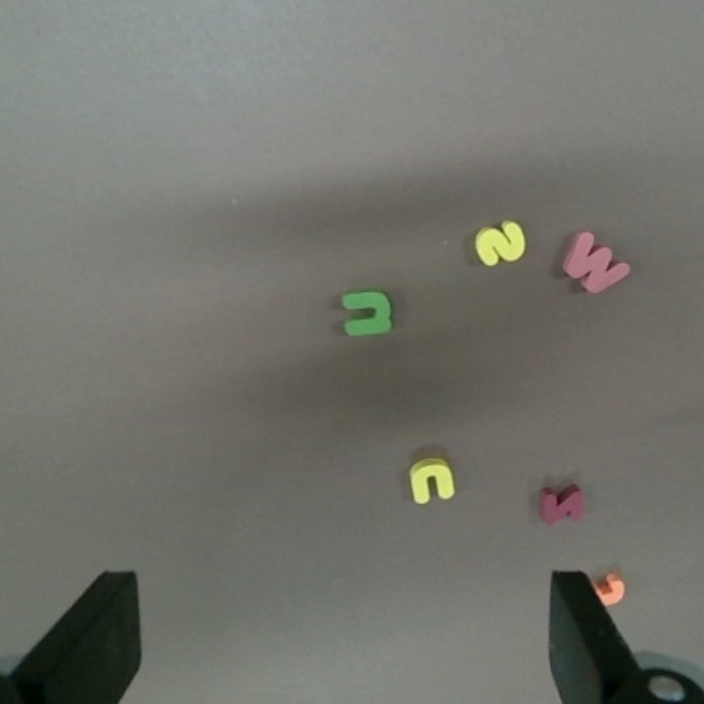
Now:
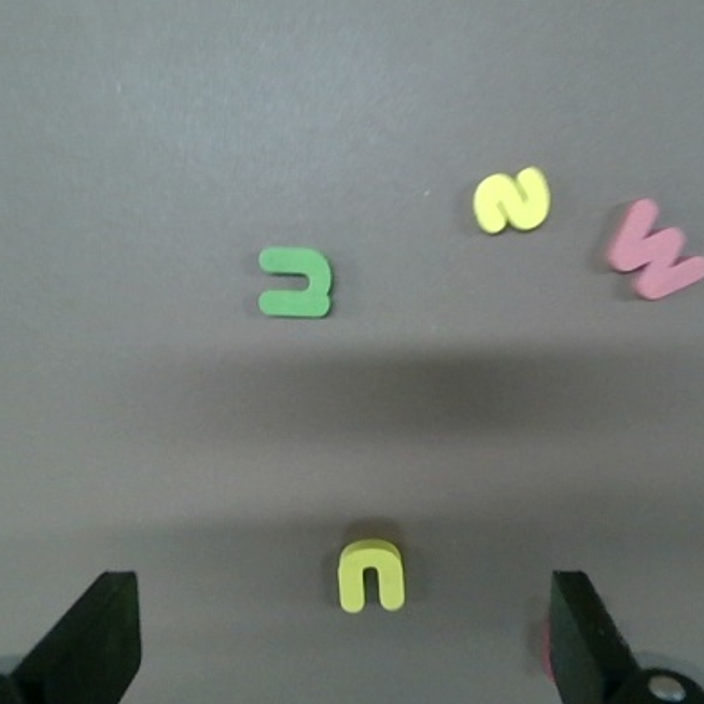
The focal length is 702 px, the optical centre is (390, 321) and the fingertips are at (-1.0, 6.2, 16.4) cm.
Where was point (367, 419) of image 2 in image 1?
[421, 387]
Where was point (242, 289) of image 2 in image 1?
[331, 318]
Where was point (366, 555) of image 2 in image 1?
[428, 469]
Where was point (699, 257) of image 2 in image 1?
[622, 263]
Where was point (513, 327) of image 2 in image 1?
[507, 320]
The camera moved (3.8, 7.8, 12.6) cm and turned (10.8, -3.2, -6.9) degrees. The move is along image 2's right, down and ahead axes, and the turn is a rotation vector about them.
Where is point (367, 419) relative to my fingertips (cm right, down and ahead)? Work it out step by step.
Match in image 1: (421, 387)
Lens distortion: small
Without the rotation = (421, 387) rotated by (-10.8, 3.2, 6.9) degrees = (446, 531)
Disparity in y = 531 − 419 = 112 px
Pixels from centre = 531 − 321 = 210 px
Depth = (focal length × move down − pixels from centre × move ahead) ÷ disparity = (702 × 7.8 − 210 × 12.6) ÷ 112 = (5475.6 − 2646) ÷ 112 = 2829.6 ÷ 112 = 25.3 cm
Right of the camera = (x − centre x) × depth ÷ focal length = (367 − 390) × 25.3 ÷ 702 = -0.8 cm
Down from the camera = (y − centre y) × depth ÷ focal length = (419 − 321) × 25.3 ÷ 702 = 3.5 cm
Offset = (right, down, depth) − fingertips = (-0.8, 3.5, 25.3) − (-1.0, 6.2, 16.4) = (0.2, -2.7, 8.9) cm
Would the fingertips close on that exact spot? no
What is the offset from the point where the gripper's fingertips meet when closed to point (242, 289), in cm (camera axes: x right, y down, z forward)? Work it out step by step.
Match in image 1: (331, 318)
Lens distortion: small
Without the rotation = (331, 318) rotated by (-10.8, 3.2, 6.9) degrees = (362, 446)
Disparity in y = 446 − 289 = 157 px
Pixels from centre = 446 − 321 = 125 px
Depth = (focal length × move down − pixels from centre × move ahead) ÷ disparity = (702 × 7.8 − 125 × 12.6) ÷ 157 = (5475.6 − 1575) ÷ 157 = 3900.6 ÷ 157 = 24.8 cm
Right of the camera = (x − centre x) × depth ÷ focal length = (242 − 390) × 24.8 ÷ 702 = -5.2 cm
Down from the camera = (y − centre y) × depth ÷ focal length = (289 − 321) × 24.8 ÷ 702 = -1.1 cm
Offset = (right, down, depth) − fingertips = (-5.2, -1.1, 24.8) − (-1.0, 6.2, 16.4) = (-4.2, -7.3, 8.4) cm
Would the fingertips close on that exact spot? no
